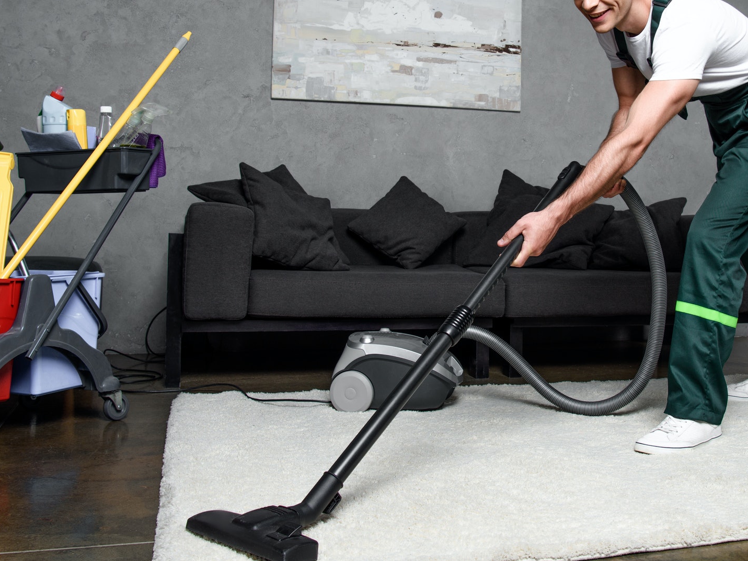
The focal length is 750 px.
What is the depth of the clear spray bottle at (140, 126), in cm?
205.7
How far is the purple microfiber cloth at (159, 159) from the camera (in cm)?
207.2
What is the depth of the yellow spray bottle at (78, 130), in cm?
200.0
